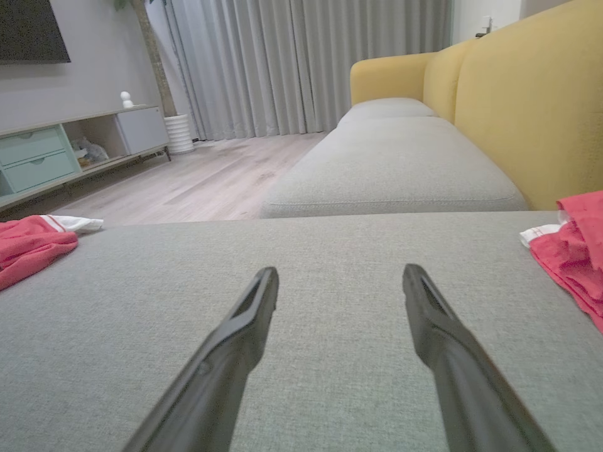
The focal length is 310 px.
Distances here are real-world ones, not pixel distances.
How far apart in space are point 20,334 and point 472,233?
462mm

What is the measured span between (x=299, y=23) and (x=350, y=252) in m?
3.719

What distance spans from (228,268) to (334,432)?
204 millimetres

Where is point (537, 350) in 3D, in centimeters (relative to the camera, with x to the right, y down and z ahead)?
(15.7, 8.3, 18.2)

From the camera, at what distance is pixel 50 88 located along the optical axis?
2.441 meters

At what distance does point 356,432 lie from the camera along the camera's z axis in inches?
6.27

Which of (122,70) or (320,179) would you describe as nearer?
(320,179)

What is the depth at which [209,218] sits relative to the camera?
160.0 cm

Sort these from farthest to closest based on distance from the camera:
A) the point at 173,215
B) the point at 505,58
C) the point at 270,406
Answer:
1. the point at 173,215
2. the point at 505,58
3. the point at 270,406

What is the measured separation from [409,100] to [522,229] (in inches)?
86.00

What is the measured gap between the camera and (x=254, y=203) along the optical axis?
1.733 metres

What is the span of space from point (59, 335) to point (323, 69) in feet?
12.158

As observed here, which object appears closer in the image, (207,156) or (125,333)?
(125,333)

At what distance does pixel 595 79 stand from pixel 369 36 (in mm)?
3311

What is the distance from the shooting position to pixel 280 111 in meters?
3.772

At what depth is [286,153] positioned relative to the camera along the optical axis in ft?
9.252

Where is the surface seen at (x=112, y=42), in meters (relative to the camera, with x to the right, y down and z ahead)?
(-1.657, -1.612, 2.969)

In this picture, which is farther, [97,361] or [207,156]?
[207,156]

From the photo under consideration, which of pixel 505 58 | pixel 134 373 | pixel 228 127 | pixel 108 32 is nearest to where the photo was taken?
pixel 134 373

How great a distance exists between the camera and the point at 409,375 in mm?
183

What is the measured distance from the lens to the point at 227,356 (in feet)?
0.234

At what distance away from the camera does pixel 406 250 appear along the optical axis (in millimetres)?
314

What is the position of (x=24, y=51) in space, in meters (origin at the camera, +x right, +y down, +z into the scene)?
(-1.790, -1.133, 2.188)
